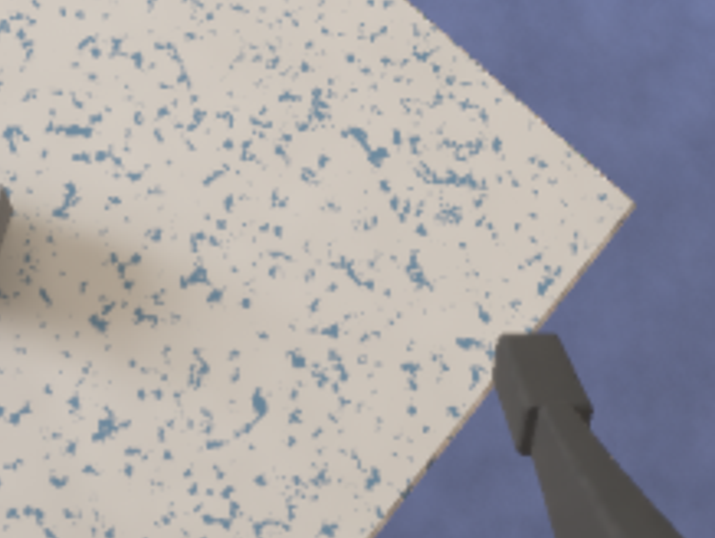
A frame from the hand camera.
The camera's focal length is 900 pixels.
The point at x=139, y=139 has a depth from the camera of 9.0 inches.
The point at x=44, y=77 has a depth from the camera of 8.9 inches.
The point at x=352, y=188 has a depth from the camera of 9.4 inches.
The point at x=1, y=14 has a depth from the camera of 8.9 inches.
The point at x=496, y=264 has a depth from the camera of 9.6 inches.
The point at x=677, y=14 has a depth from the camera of 40.5 inches.
